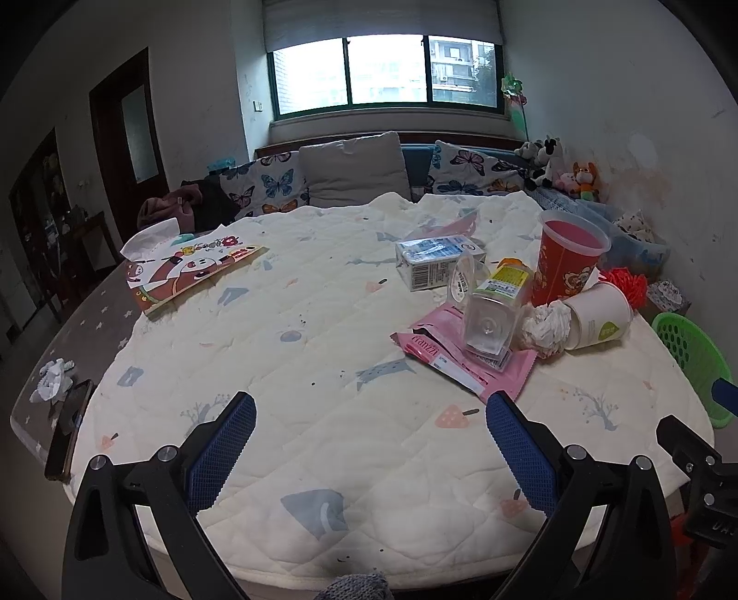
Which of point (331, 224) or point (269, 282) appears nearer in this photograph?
point (269, 282)

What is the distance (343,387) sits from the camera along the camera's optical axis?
248mm

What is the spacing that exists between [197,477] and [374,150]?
1663 mm

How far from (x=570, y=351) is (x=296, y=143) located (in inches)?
84.10

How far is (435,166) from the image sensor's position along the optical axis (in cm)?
146.1

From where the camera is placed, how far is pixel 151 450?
0.187m

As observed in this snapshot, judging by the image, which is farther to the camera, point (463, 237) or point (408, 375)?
point (463, 237)

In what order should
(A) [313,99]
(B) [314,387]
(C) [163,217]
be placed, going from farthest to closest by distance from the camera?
(A) [313,99], (C) [163,217], (B) [314,387]

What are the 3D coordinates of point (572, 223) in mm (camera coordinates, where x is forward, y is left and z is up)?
(267, -249, 111)

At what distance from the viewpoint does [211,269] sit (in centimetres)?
44.2

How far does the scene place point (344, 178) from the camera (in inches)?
58.06

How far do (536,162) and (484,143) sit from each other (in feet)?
1.568

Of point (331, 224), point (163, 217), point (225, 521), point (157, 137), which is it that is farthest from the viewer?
point (157, 137)

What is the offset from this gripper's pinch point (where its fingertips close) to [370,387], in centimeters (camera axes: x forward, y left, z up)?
(11.5, -0.3, -2.9)

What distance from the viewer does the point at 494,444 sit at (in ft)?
0.616

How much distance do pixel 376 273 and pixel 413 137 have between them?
176.4 centimetres

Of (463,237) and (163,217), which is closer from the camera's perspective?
(463,237)

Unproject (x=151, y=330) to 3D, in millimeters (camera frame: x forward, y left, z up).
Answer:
(329, 319, -24)

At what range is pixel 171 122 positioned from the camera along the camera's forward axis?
1.349 m

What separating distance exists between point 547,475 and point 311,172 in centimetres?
172.1

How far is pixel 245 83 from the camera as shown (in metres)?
1.361

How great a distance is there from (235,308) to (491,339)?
1.043 ft

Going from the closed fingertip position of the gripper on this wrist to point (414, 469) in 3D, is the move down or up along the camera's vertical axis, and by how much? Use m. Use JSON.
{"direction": "down", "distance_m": 0.077}

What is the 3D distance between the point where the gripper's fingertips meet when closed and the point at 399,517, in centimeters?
10.5

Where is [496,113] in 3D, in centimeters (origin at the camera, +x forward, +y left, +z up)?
(184.4, -113.4, 175.8)

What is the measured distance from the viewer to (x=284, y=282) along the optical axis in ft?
1.312

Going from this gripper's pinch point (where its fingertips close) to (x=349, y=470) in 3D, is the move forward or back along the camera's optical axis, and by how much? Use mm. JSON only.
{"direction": "forward", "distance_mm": 55}
